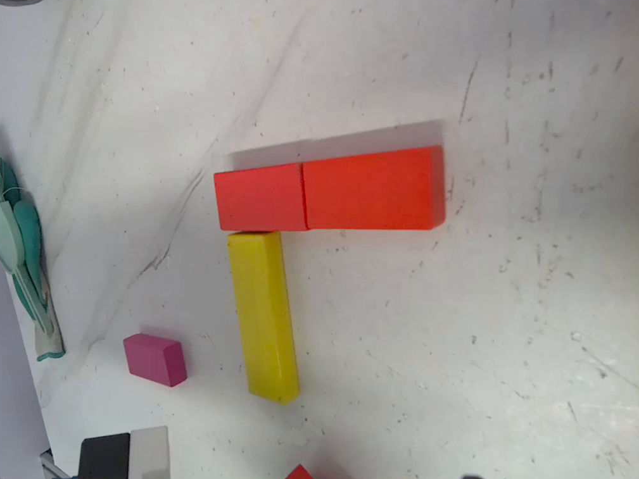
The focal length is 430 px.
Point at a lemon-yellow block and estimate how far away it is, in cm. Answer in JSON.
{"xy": [264, 317], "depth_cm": 23.0}
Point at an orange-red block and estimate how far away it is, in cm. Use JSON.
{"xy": [372, 188], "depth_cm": 17.3}
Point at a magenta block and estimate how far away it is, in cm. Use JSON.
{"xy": [154, 359], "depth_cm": 31.9}
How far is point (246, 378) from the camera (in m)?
0.28
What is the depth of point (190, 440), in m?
0.34
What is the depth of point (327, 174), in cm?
18.5
